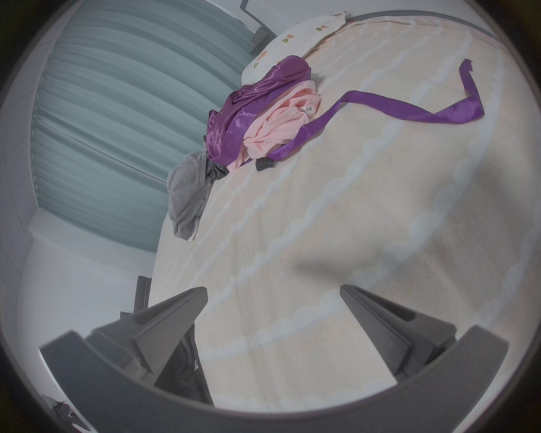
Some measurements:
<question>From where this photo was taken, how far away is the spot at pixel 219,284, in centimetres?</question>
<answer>Maybe 21.1 centimetres.</answer>
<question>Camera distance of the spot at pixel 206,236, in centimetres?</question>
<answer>Roughly 30.8 centimetres from the viewpoint.</answer>
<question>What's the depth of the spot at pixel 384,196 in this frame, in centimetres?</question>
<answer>Looks like 9.4 centimetres.</answer>
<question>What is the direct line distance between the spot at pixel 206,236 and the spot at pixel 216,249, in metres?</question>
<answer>~0.071 metres</answer>
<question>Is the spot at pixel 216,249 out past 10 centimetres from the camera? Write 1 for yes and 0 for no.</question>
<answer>1</answer>
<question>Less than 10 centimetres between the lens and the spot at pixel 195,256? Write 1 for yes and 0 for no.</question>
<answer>0</answer>
